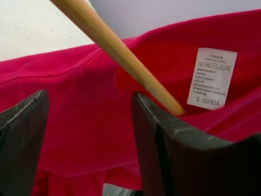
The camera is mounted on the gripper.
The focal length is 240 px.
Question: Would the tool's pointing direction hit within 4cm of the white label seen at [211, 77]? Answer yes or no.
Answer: No.

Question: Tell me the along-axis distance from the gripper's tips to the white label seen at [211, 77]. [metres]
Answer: Roughly 0.013m.

